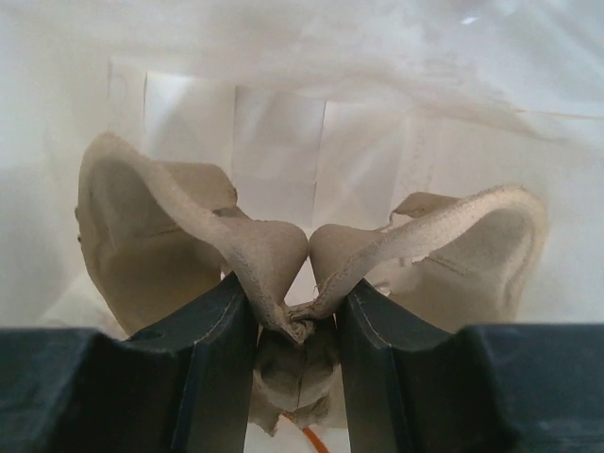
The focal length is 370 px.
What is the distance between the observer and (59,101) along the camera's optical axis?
10.80 inches

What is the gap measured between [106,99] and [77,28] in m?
0.05

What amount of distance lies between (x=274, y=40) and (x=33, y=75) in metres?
0.18

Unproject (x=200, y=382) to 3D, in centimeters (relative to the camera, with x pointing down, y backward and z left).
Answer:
(2.7, -6.4, 1.8)

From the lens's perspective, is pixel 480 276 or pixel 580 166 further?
pixel 580 166

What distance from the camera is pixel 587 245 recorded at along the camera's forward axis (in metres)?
0.35

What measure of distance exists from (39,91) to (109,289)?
8.29 inches

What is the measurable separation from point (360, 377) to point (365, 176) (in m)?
0.24

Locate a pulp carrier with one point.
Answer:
(160, 221)

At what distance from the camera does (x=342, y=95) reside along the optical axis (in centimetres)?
29.1

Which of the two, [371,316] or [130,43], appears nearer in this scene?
[371,316]

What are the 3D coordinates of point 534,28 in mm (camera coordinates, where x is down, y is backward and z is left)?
(-155, -287, -181)

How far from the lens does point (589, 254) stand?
357 millimetres

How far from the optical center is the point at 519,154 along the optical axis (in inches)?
12.55

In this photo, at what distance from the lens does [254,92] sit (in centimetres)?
28.5

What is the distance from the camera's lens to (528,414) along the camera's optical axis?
0.100ft

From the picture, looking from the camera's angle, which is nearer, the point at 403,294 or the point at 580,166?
the point at 403,294

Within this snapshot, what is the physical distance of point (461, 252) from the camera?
0.481ft
